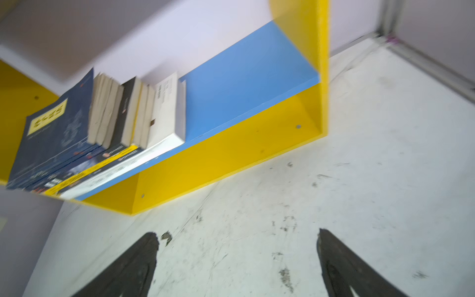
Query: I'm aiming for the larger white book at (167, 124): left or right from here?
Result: The side of the gripper that the larger white book at (167, 124) is on is the left.
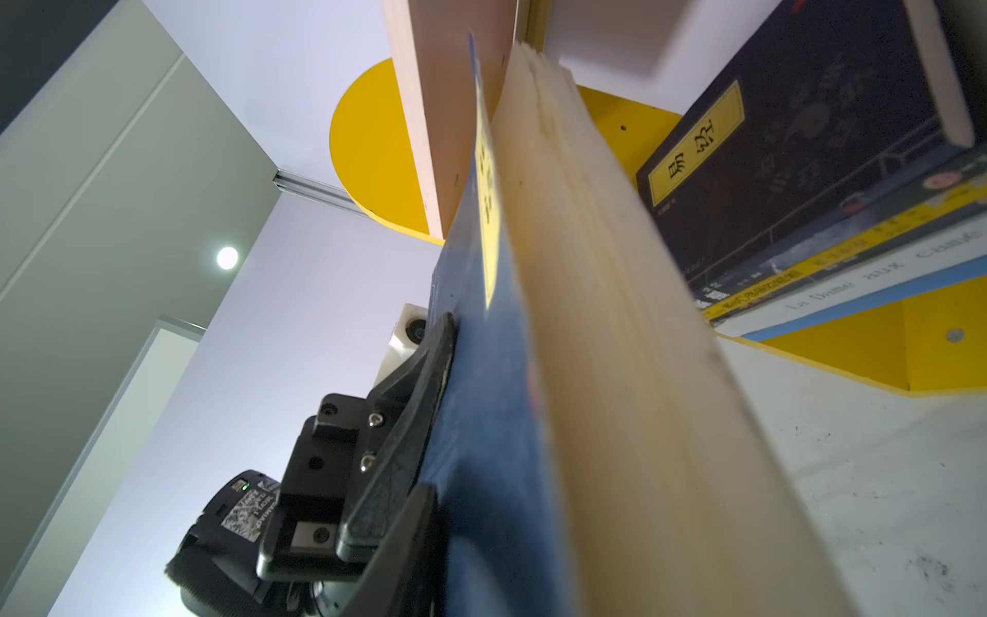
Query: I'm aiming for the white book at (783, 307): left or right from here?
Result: The side of the gripper that the white book at (783, 307) is on is the right.
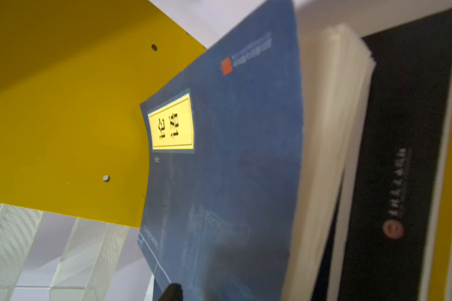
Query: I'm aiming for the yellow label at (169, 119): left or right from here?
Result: The side of the gripper that the yellow label at (169, 119) is on is the left.
